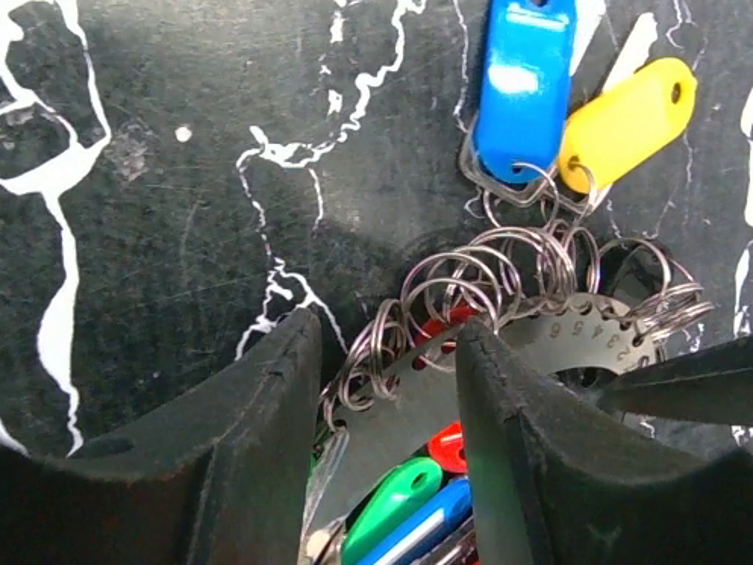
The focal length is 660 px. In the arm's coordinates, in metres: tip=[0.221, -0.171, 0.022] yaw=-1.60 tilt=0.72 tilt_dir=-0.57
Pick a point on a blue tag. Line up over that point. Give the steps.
Blue tag: pixel (526, 88)
Spot straight below the gripper: (377, 318)
Offset right in the image ≈ 0.034 m
Offset up in the image ≈ 0.052 m
Image right, in the arm's axes = (cos(yaw), sin(yaw)) = (cos(-1.60), sin(-1.60)) = (-0.029, -1.000)
Image up, in the arm's axes = (-sin(yaw), cos(yaw)) = (1.000, -0.029)
Move = offset right × image right + offset up × image up = 0.034 × (-0.029, -1.000) + 0.052 × (1.000, -0.029) = (0.051, -0.036) m
Goal = tip + move = (0.221, -0.171) + (0.051, -0.036) = (0.272, -0.207) m
Distance to move = √(0.051² + (-0.036)²) = 0.062 m
Already lined up (within 0.02 m)? 0.062 ≥ 0.02, so no
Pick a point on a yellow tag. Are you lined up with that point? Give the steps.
Yellow tag: pixel (628, 123)
Spot straight below the gripper: (377, 318)
Offset right in the image ≈ 0.066 m
Offset up in the image ≈ 0.043 m
Image right, in the arm's axes = (cos(yaw), sin(yaw)) = (cos(-1.60), sin(-1.60)) = (-0.029, -1.000)
Image up, in the arm's axes = (-sin(yaw), cos(yaw)) = (1.000, -0.029)
Move = offset right × image right + offset up × image up = 0.066 × (-0.029, -1.000) + 0.043 × (1.000, -0.029) = (0.041, -0.067) m
Goal = tip + move = (0.221, -0.171) + (0.041, -0.067) = (0.262, -0.238) m
Distance to move = √(0.041² + (-0.067)²) = 0.079 m
Lined up (within 0.02 m)? 0.079 ≥ 0.02, so no
